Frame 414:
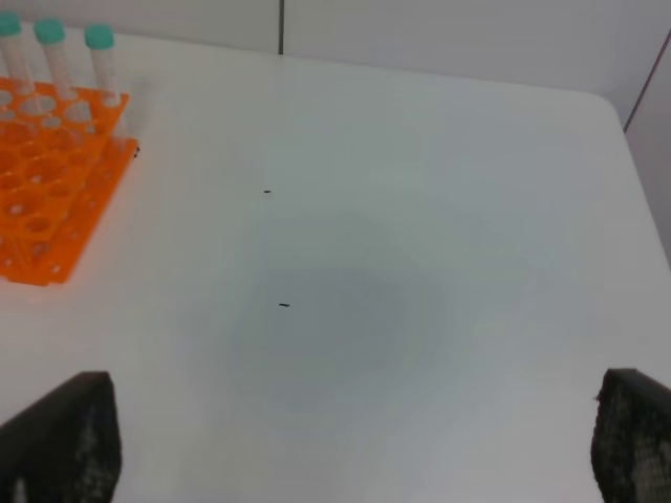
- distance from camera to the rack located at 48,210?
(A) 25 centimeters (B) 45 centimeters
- (B) 45 centimeters
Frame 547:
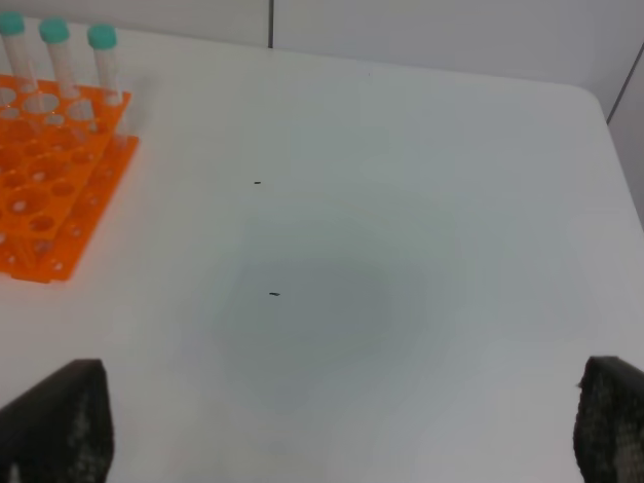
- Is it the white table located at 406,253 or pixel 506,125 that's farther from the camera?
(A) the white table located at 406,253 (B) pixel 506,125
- (B) pixel 506,125
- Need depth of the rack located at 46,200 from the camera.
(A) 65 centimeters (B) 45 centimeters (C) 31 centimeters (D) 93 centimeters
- (B) 45 centimeters
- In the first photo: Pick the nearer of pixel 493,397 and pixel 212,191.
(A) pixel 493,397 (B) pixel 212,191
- (A) pixel 493,397
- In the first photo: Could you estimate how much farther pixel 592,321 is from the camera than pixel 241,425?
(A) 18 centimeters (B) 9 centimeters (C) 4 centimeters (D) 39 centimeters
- (B) 9 centimeters
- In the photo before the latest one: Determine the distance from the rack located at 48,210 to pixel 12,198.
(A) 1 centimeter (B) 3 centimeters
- (B) 3 centimeters
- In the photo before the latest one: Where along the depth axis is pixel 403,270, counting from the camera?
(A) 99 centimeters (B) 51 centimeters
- (B) 51 centimeters
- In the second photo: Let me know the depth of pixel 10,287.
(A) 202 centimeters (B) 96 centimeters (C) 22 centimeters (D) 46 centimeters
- (D) 46 centimeters
